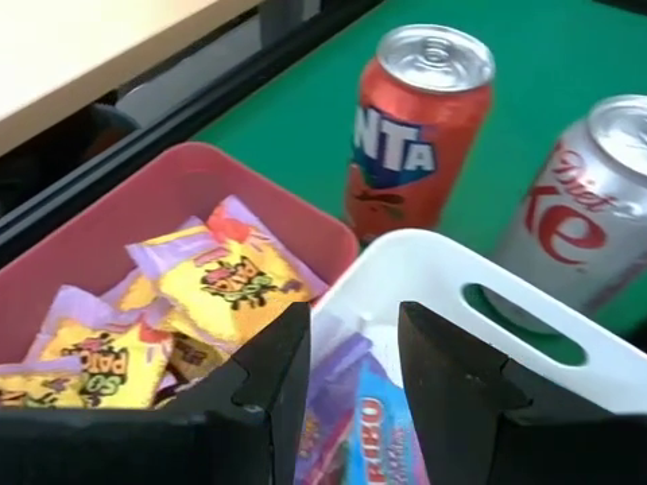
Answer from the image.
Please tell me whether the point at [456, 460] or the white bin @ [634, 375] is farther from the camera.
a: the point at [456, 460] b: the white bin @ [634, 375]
b
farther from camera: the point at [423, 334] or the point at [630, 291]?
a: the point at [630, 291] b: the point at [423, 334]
a
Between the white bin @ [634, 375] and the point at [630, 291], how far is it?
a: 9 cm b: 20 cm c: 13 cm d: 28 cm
c
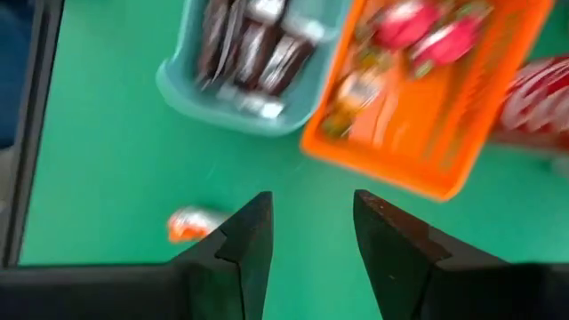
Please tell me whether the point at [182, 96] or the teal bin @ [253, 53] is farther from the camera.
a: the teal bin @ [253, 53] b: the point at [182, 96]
a
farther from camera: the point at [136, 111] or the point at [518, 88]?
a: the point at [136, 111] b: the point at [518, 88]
a
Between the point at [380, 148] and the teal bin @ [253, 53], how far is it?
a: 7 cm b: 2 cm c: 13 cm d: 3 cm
c
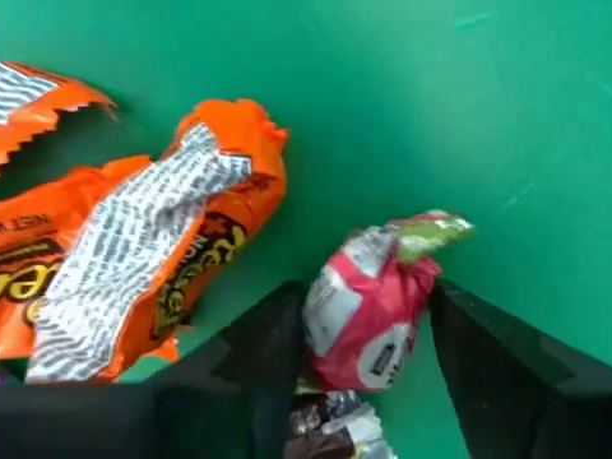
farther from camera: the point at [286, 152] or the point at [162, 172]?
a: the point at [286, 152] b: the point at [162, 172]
a
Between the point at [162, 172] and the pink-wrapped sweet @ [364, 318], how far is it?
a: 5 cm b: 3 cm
a
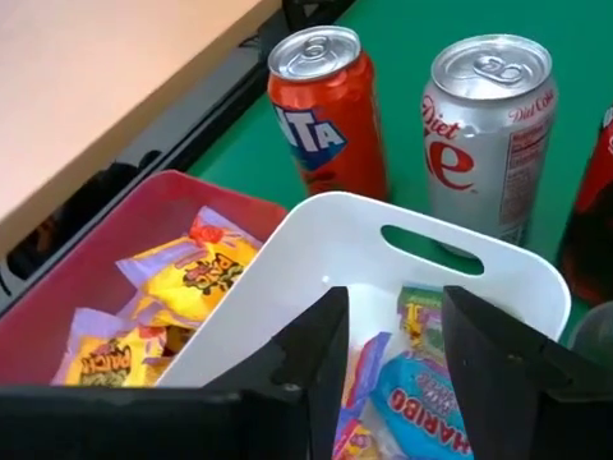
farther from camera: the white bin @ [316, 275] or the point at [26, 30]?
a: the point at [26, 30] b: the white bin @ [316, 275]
a
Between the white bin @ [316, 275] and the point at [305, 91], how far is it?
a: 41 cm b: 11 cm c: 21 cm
b
